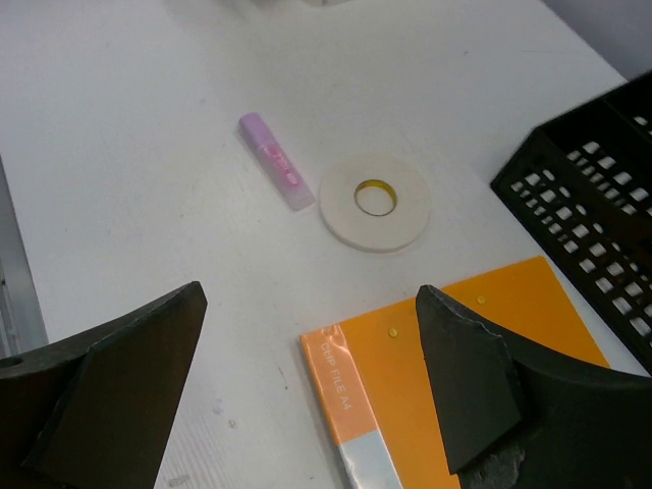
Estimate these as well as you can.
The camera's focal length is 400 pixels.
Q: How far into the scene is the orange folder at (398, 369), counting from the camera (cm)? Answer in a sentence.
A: The z-distance from the camera to the orange folder at (398, 369) is 31.7 cm.
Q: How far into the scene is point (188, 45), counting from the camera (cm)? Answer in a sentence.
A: The z-distance from the camera to point (188, 45) is 46.7 cm.
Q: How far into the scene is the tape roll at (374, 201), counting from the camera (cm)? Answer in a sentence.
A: The z-distance from the camera to the tape roll at (374, 201) is 39.2 cm.
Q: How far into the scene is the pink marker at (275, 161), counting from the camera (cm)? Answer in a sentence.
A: The z-distance from the camera to the pink marker at (275, 161) is 38.8 cm.
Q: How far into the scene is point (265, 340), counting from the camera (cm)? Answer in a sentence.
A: The z-distance from the camera to point (265, 340) is 33.1 cm.
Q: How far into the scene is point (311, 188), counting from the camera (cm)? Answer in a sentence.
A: The z-distance from the camera to point (311, 188) is 39.7 cm.
